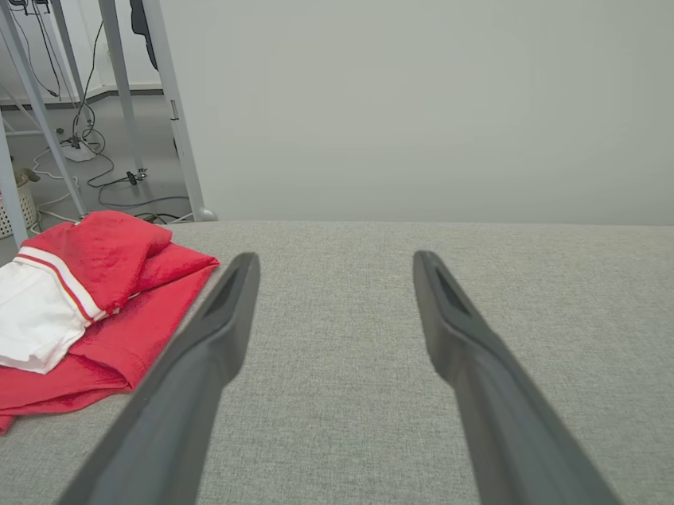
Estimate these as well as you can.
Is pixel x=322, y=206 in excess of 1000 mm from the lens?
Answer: no
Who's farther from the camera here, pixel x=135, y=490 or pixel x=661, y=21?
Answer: pixel x=661, y=21
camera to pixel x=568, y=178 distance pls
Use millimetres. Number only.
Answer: 631
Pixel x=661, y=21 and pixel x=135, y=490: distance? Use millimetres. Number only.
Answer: 715
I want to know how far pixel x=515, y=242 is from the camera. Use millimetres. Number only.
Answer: 419
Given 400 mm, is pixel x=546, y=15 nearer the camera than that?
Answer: no
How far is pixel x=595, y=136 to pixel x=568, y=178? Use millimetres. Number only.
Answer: 73
